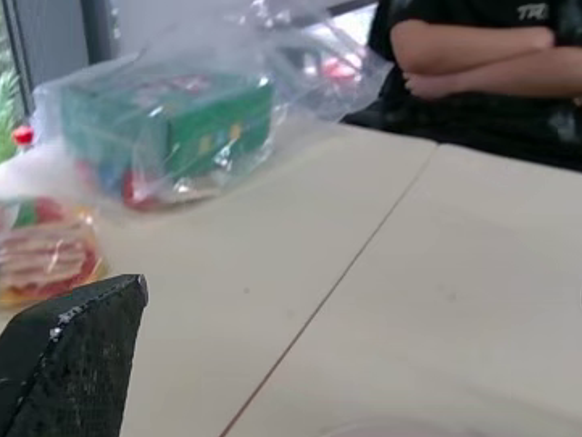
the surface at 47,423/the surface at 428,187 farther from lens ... surface at 428,187
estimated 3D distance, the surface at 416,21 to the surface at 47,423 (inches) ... 45
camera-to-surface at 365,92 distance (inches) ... 28
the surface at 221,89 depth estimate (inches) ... 24
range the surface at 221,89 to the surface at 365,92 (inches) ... 7
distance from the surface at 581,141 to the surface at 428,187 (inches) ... 24
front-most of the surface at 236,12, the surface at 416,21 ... surface at 236,12
